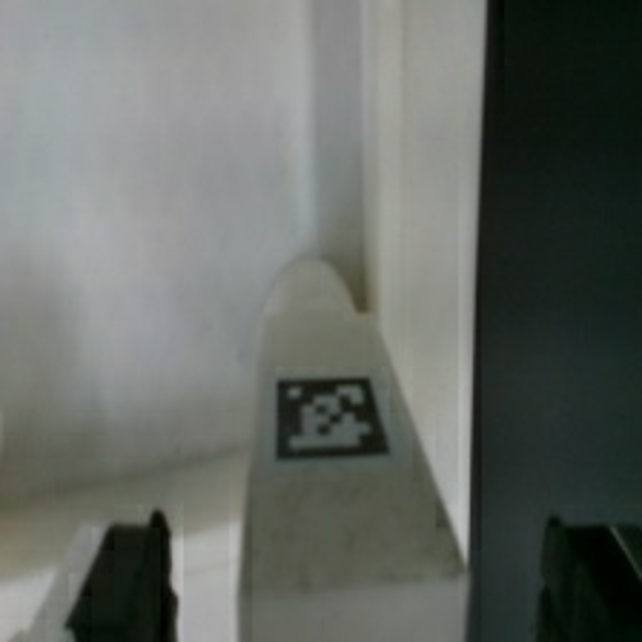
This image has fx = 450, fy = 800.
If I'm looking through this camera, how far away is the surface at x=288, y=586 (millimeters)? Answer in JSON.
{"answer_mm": 65}
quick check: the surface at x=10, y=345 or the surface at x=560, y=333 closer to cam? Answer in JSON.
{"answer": "surface at x=10, y=345"}
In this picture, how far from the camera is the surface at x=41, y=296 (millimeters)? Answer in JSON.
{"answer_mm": 142}
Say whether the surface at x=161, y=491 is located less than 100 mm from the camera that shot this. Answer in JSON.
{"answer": false}
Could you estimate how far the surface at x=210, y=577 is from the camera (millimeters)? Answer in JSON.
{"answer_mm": 136}
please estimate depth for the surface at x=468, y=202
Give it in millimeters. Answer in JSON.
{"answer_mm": 122}
